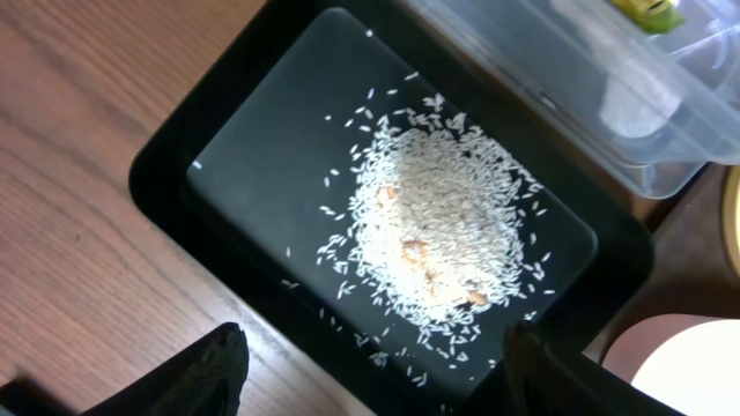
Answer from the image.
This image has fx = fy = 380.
the black tray @ (189, 202) left or right of hand: left
TCP to the black tray @ (189, 202) along tool axis (metres): 0.158
